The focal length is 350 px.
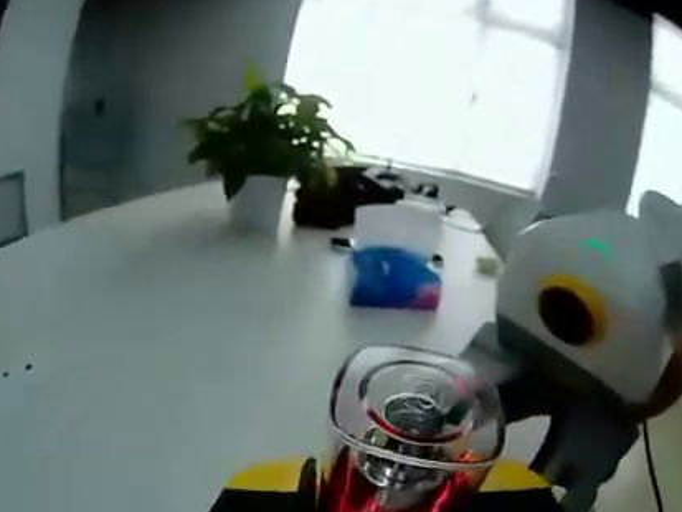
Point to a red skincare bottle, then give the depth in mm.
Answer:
(393, 504), 69 mm

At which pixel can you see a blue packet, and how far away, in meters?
[393, 276], 0.478 meters

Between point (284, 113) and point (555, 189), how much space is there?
1.760 m

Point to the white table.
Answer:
[60, 384]

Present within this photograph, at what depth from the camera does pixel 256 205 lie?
752mm

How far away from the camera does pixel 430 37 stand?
1824mm

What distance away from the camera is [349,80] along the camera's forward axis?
6.570 feet

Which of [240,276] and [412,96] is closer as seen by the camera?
[240,276]

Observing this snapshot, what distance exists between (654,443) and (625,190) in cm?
212.4

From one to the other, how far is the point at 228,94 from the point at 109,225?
168.2cm

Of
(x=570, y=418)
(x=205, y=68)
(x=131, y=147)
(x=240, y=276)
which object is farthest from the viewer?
(x=131, y=147)

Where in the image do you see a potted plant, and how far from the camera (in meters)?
[256,152], 0.693 meters

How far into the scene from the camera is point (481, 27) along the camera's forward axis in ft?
5.662

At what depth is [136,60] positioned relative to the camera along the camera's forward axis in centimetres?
206.9

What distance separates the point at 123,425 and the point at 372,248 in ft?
1.268

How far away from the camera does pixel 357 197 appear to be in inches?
41.68

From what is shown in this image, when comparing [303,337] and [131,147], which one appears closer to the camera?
[303,337]

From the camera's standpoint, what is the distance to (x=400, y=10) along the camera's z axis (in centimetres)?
180.3

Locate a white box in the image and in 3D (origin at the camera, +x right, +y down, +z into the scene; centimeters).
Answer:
(400, 225), at (8.5, -4.5, 50.1)

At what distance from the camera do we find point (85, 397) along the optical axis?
0.783 ft

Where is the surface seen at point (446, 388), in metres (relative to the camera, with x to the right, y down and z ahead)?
(0.028, 0.035, 0.084)

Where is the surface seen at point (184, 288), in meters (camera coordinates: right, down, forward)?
(-0.228, 0.039, 0.470)
